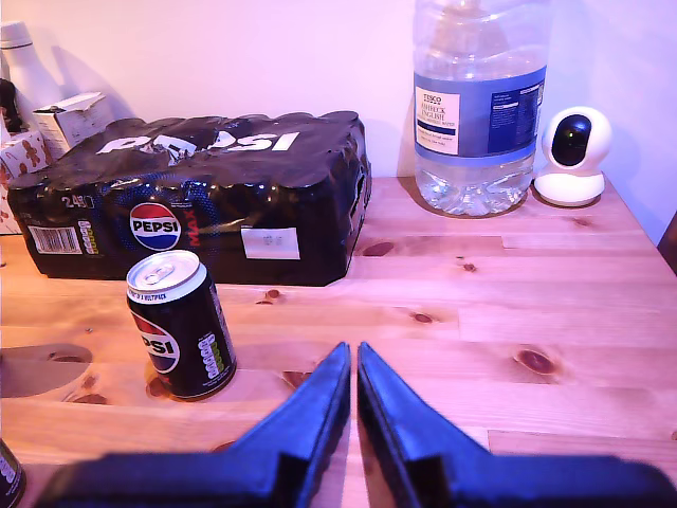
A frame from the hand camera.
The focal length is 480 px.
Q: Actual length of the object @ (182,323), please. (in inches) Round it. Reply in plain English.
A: Looks like 5 in.
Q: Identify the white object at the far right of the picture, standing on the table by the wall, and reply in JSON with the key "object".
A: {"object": "small white camera with a black oval face"}
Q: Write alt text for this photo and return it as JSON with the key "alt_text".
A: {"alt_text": "A robot gripper reaches over a wooden table holding a Pepsi can, a wrapped Pepsi multipack, a large clear bottle and other items against a pale wall."}
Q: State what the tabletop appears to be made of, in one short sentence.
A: The tabletop appears to be made of wood.
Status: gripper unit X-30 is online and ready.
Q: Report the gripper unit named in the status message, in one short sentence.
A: The gripper unit is X-30.
